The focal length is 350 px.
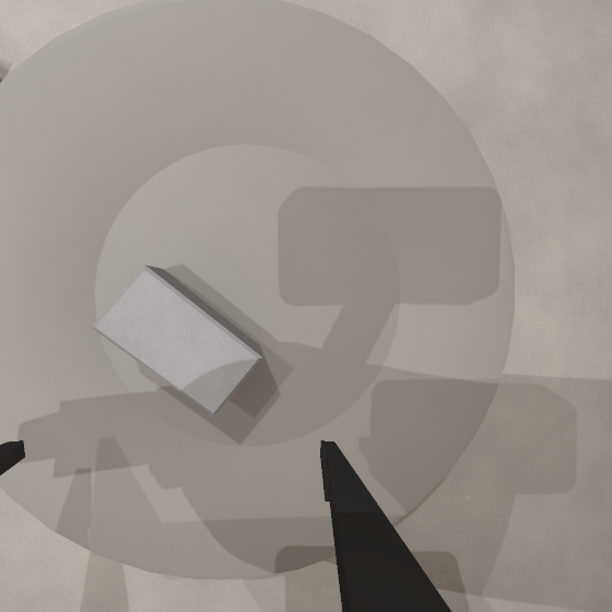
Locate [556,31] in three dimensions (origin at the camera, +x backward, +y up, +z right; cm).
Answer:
(-16.5, 13.1, 12.0)

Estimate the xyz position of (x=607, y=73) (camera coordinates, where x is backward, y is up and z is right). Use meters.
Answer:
(-0.171, 0.115, 0.149)

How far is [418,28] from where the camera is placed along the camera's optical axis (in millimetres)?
153

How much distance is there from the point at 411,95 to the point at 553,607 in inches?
10.40

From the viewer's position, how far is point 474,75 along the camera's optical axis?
15.9cm

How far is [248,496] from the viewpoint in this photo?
0.141 metres

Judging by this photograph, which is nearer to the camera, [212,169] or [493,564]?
[212,169]

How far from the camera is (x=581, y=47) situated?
167 millimetres

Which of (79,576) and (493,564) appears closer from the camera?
(79,576)

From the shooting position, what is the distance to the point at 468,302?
0.150m

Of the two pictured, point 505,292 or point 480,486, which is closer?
point 505,292

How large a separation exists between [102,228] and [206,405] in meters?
0.078

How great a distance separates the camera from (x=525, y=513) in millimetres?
177

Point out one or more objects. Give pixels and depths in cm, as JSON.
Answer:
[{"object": "plate", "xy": [274, 237], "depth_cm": 14.3}, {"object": "block", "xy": [179, 338], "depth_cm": 11.2}]

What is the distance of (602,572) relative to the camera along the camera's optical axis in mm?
188

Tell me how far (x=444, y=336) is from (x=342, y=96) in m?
0.107

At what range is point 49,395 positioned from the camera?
0.125 meters

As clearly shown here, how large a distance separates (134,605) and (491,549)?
0.169 metres
